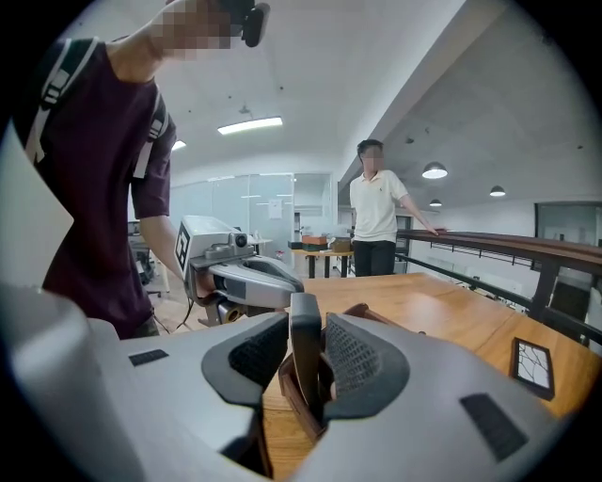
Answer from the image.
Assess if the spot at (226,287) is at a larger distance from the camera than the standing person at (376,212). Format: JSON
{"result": false}

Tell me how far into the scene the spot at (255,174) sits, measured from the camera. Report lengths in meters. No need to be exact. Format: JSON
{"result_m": 3.77}

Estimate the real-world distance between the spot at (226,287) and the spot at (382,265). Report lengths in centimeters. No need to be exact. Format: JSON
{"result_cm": 130}

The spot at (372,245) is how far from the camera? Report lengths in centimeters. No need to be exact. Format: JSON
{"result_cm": 123}

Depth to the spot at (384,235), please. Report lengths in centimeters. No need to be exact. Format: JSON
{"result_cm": 117}

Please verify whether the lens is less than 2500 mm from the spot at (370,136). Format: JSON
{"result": true}

